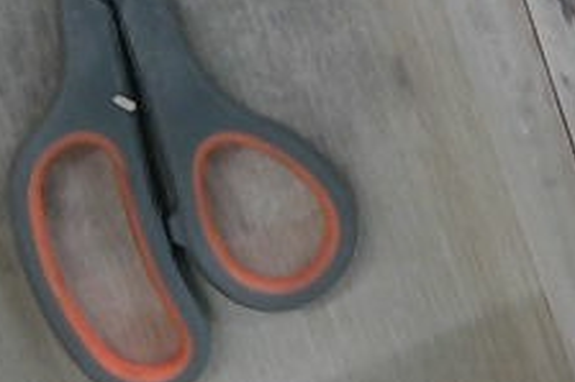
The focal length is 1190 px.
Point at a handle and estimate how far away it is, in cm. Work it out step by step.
Pixel: (121, 308)
Endpoints: (10, 215), (148, 173)
Span in the image = √((148 - 10)² + (215 - 173)²) = 144 px
True span ≈ 3.3 cm
Depth = focal length × true span / span in the image = 1190 × 3.3 / 144 = 27.3 cm
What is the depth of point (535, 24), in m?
0.259
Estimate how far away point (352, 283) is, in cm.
29.3
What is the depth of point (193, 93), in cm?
27.6
